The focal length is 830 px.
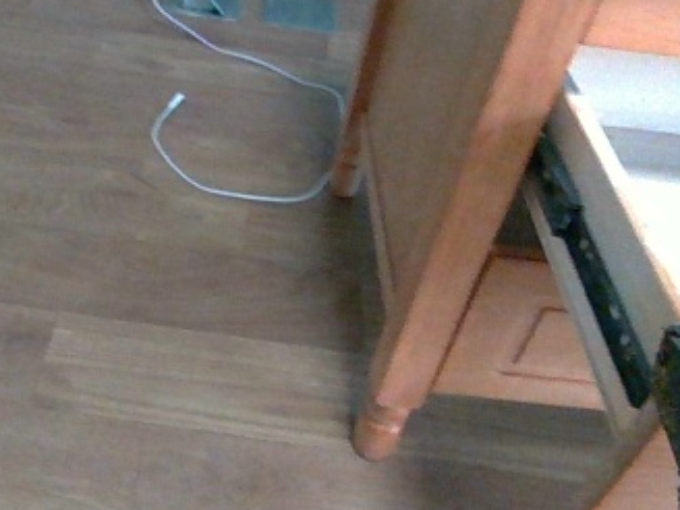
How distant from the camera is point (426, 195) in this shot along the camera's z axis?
1.939 ft

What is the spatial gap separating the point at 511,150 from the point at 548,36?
74 millimetres

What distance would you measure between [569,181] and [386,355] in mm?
239

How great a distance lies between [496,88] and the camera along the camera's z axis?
46.2 centimetres

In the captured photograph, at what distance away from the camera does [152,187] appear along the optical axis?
0.957m

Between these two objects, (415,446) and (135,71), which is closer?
(415,446)

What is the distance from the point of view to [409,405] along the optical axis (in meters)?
0.676

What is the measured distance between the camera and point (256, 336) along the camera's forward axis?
0.822 m

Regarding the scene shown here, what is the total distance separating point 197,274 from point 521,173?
1.479 ft

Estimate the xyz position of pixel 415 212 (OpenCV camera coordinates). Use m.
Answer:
(0.054, -0.032, 0.618)

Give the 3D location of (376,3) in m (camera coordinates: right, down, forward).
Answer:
(0.035, -0.249, 0.816)

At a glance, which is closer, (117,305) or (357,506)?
(357,506)

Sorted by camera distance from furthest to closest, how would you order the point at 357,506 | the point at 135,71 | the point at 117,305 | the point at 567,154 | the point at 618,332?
1. the point at 135,71
2. the point at 117,305
3. the point at 357,506
4. the point at 567,154
5. the point at 618,332

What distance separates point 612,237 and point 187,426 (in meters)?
0.436

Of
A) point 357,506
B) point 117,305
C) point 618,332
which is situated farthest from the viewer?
point 117,305

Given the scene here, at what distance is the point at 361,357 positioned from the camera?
0.828 metres

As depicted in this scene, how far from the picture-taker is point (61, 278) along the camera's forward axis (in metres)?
0.825

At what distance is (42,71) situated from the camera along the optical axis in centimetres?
108.5

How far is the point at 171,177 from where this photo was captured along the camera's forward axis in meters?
0.975

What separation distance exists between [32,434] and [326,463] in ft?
0.833

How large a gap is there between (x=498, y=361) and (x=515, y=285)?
85 millimetres

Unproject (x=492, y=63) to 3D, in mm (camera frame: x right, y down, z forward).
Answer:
(82, -105, 463)

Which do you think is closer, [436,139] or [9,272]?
[436,139]
